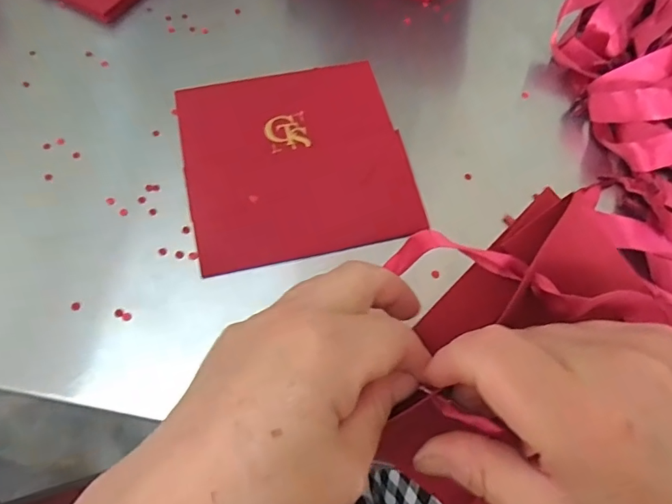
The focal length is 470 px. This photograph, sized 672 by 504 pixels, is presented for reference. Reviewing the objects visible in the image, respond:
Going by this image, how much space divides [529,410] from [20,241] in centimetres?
28.9

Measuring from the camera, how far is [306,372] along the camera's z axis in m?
0.15

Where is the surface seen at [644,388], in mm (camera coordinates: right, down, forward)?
(94, 42, 142)

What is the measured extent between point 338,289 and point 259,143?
6.23 inches

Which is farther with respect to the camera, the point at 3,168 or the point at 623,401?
the point at 3,168

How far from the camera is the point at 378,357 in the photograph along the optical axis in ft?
0.55

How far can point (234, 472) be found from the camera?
0.14 metres

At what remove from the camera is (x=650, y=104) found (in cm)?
30.4

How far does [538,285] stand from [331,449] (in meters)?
0.11

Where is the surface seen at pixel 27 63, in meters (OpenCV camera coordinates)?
(-0.226, -0.138, 0.342)

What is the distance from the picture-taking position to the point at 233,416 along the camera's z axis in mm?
149

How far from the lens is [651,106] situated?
30.4cm

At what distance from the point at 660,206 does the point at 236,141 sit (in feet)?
0.89

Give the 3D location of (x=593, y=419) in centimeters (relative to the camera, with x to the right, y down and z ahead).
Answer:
(7.5, 4.9, 13.6)

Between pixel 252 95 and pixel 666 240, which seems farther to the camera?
pixel 252 95

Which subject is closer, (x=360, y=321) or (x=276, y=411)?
(x=276, y=411)

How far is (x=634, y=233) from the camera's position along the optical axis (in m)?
0.28

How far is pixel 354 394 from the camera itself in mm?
157

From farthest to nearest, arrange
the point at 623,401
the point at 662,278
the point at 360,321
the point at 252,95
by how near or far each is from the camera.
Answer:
the point at 252,95
the point at 662,278
the point at 360,321
the point at 623,401

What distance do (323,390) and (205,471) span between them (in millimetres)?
44

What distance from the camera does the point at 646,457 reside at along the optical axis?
0.13 m

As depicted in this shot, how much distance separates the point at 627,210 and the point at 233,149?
259 millimetres

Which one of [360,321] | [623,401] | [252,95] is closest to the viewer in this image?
[623,401]
